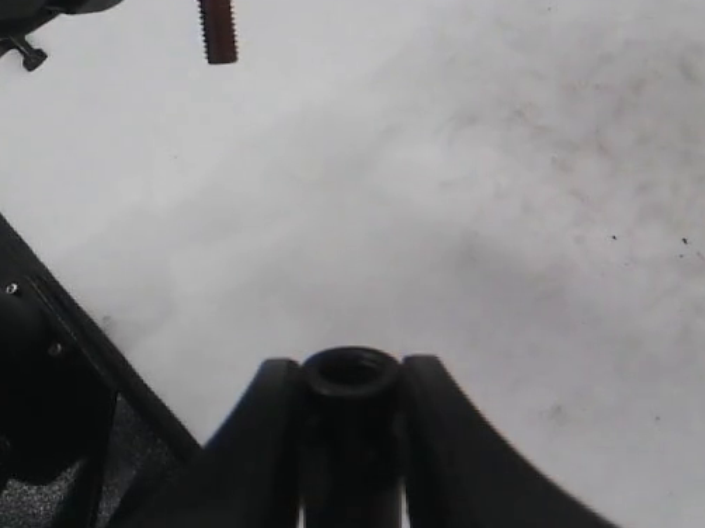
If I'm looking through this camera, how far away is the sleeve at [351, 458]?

11.1 centimeters

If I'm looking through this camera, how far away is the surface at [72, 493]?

37.7 centimeters

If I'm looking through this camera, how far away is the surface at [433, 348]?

34.3 centimeters

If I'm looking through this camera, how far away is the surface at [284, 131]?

45.4 centimeters

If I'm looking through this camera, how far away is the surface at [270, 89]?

47.9 centimeters

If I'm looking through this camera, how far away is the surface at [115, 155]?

51.0 centimeters

